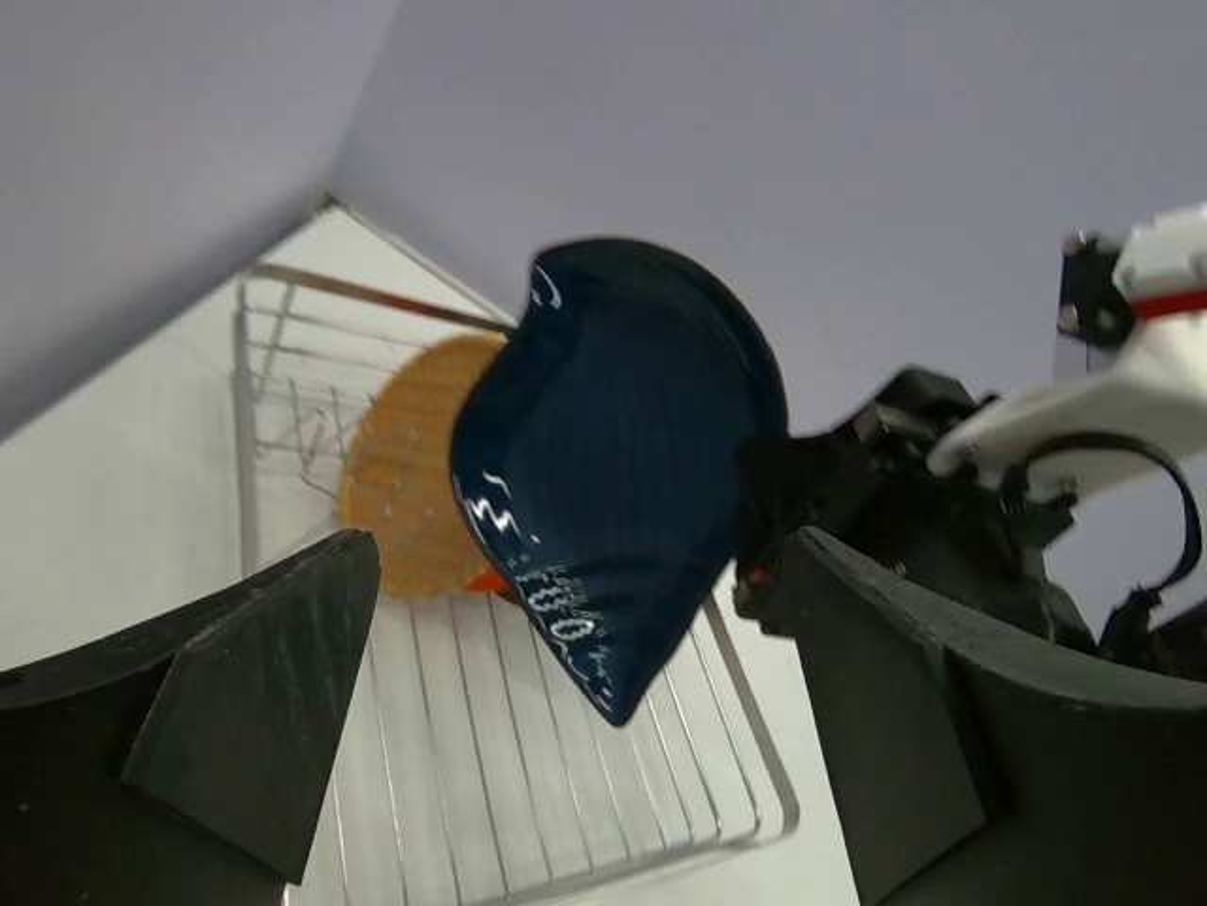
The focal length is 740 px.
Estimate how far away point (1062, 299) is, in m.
0.177
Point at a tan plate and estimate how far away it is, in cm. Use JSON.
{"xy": [425, 463], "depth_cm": 48.0}
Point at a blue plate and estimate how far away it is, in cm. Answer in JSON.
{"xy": [623, 472], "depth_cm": 33.6}
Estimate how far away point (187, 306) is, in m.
0.603
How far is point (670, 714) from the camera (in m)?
0.582
